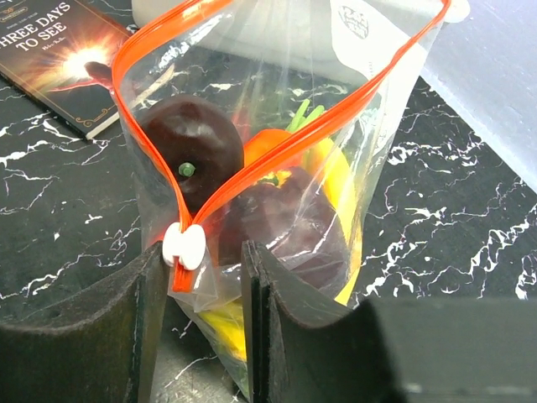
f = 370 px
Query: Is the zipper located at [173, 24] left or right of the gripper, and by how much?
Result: Left by 16 mm
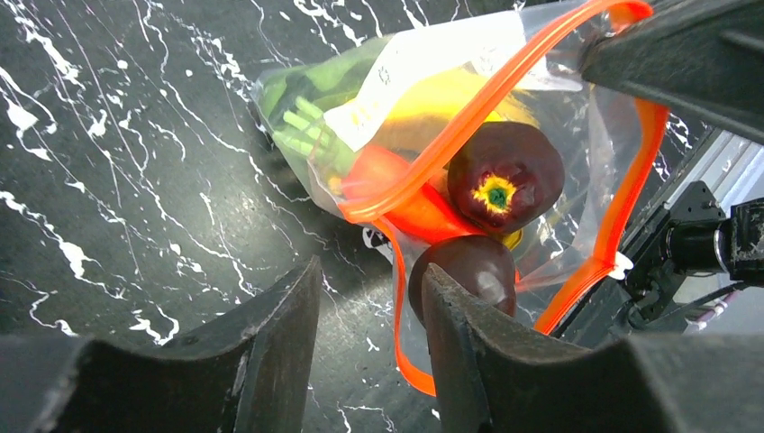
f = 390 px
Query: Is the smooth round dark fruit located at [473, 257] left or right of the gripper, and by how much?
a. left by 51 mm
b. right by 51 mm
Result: b.
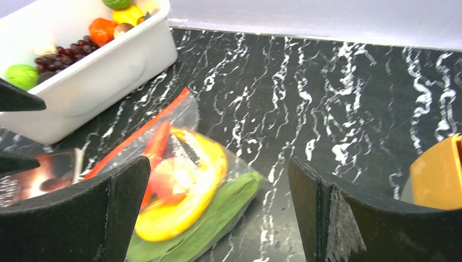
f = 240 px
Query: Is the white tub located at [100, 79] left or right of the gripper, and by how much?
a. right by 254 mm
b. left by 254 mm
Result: b.
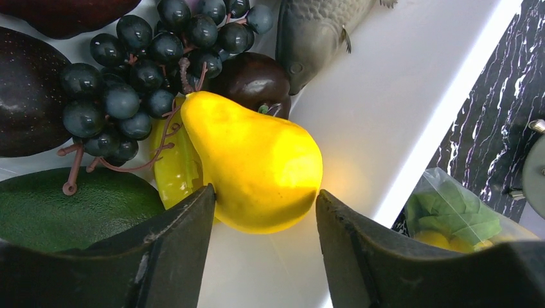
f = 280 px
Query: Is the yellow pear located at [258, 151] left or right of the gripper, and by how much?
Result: Left by 3 mm
